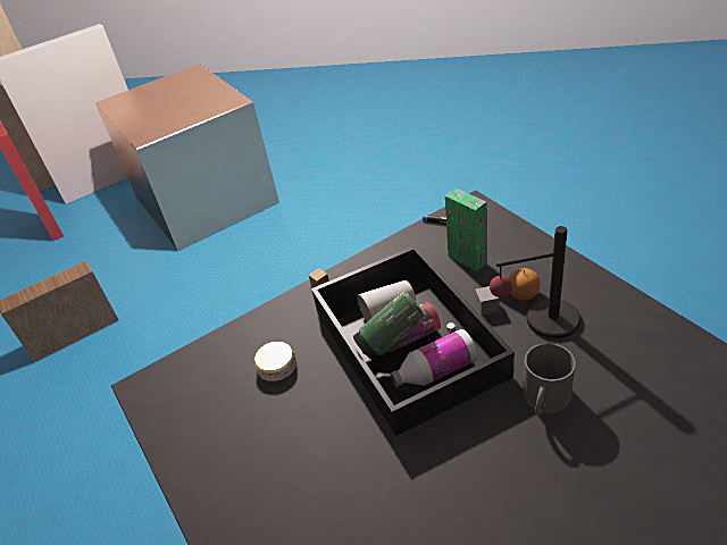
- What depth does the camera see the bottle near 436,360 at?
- It's roughly 1.2 m from the lens.
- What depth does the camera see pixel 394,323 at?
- It's roughly 1.2 m from the lens.
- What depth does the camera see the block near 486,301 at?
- It's roughly 1.4 m from the lens.
